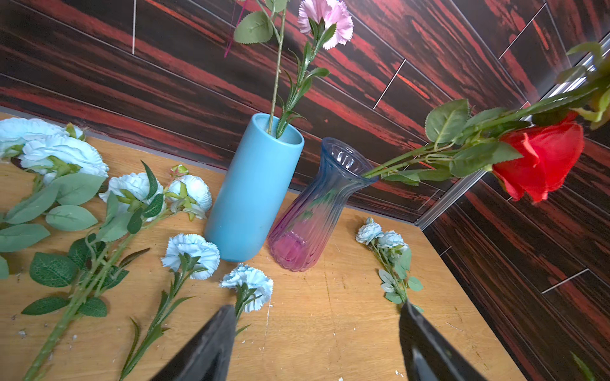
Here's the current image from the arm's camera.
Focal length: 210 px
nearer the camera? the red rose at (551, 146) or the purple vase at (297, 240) The red rose.
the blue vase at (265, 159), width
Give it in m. 0.083 m.
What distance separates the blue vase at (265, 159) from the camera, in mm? 256 mm.
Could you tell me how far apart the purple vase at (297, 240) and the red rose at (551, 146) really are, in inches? 12.0 in.
